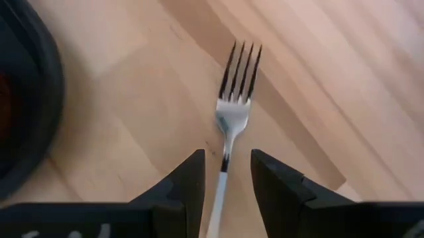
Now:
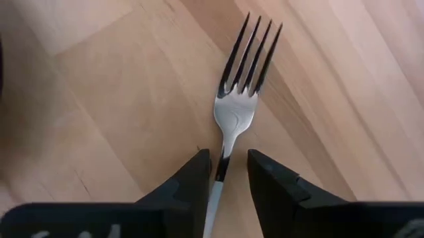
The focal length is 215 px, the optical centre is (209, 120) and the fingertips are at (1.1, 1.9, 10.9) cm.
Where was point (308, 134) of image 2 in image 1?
[300, 130]
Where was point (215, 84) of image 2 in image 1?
[216, 94]
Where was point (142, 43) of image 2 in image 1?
[158, 65]
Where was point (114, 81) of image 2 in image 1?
[137, 95]
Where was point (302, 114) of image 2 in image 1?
[293, 114]
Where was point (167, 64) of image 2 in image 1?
[178, 80]
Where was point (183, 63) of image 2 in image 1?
[190, 78]
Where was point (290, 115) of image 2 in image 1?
[282, 114]
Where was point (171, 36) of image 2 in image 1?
[180, 58]
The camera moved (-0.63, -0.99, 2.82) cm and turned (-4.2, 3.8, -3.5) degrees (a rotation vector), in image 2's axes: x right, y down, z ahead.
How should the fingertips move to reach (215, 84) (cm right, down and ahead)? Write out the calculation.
Same point in image 1: (216, 94)
Lens distortion: small
Corrected for the turn = (216, 94) rotated by (4.2, -3.8, 3.5) degrees = (204, 78)
Shift in x = 204 - 215 = -11 px
Pixels from centre = 204 - 209 = -5 px
Depth = (focal length × move right - pixels from centre × move ahead) / shift = (215 × (-0.63) - (-5) × 2.82) / (-11) = (-135.45 - (-14.1)) / (-11) = -121.35 / (-11) = 11.0 cm
Right of the camera = (x - centre x) × depth / focal length = (215 - 209) × 11.0 / 215 = 0.3 cm
Down from the camera = (y - centre y) × depth / focal length = (84 - 120) × 11.0 / 215 = -1.8 cm
Offset = (right, down, depth) - fingertips = (0.3, -1.8, 11.0) - (1.1, 1.9, 10.9) = (-0.8, -3.7, 0.1) cm
Between the fingers? no
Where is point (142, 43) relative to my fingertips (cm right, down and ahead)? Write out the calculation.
Same point in image 1: (158, 65)
Lens distortion: small
Corrected for the turn = (158, 65) rotated by (4.2, -3.8, 3.5) degrees = (145, 43)
Shift in x = 145 - 142 = 3 px, too small to triangulate
Estimated depth ≈ 11.3 cm
Right of the camera = (x - centre x) × depth / focal length = (142 - 209) × 11.3 / 215 = -3.5 cm
Down from the camera = (y - centre y) × depth / focal length = (43 - 120) × 11.3 / 215 = -4.0 cm
Offset = (right, down, depth) - fingertips = (-3.5, -4.0, 11.3) - (1.1, 1.9, 10.9) = (-4.6, -5.9, 0.4) cm
Between the fingers? no
